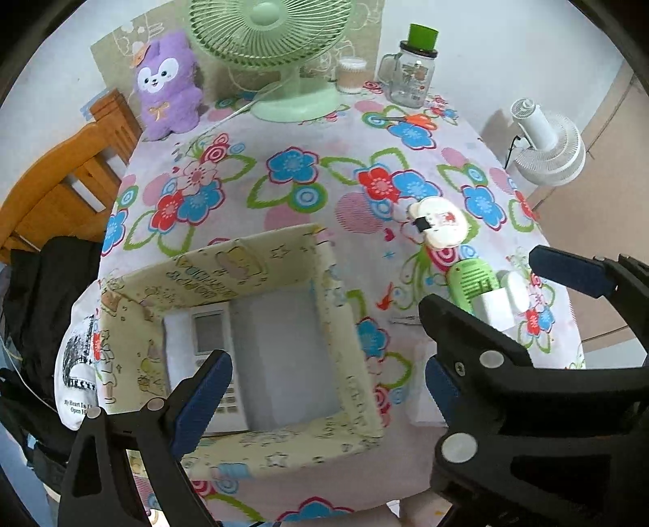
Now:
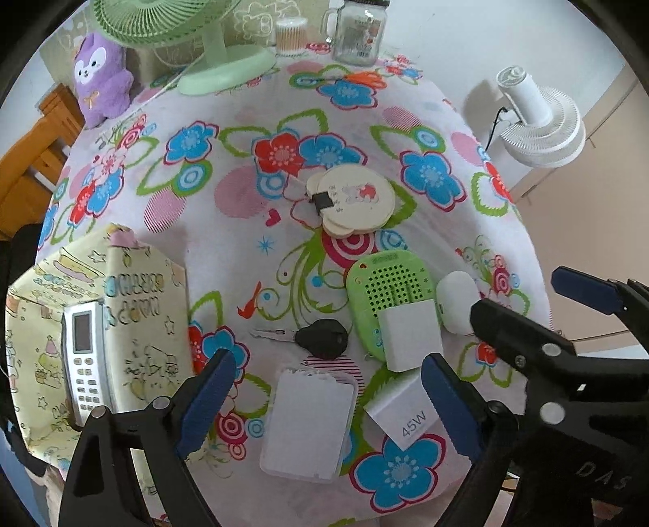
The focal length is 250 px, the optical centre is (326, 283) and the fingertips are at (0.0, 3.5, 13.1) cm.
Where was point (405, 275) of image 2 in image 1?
[482, 275]
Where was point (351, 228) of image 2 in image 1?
[446, 243]
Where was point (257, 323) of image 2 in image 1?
[393, 313]
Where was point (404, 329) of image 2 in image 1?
[493, 309]
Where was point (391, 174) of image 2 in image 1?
[459, 204]
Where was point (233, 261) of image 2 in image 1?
[364, 267]
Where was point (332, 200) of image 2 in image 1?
[429, 223]
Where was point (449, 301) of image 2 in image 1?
[511, 291]
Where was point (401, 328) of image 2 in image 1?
[492, 308]
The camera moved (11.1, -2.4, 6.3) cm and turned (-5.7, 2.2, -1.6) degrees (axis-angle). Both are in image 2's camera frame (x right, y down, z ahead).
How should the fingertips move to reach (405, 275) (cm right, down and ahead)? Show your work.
In image 1: (482, 275)
Lens distortion: too large to triangulate
Depth by eye ≈ 19.7 cm
Right of the camera ≈ 6.4 cm
Down from the camera ≈ -0.6 cm
Offset = (right, down, depth) - fingertips = (6.4, -0.6, 19.7) - (0.0, 3.5, 13.1) = (6.4, -4.1, 6.6) cm
Between the fingers? no
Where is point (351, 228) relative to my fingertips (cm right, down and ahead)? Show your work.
In image 1: (446, 243)
Lens distortion: too large to triangulate
Depth by eye ≈ 20.4 cm
Right of the camera = (x - centre x) × depth / focal length = (351 - 326) × 20.4 / 250 = 2.0 cm
Down from the camera = (y - centre y) × depth / focal length = (228 - 283) × 20.4 / 250 = -4.5 cm
Offset = (right, down, depth) - fingertips = (2.0, -4.5, 20.4) - (0.0, 3.5, 13.1) = (2.0, -8.0, 7.3) cm
Between the fingers? no
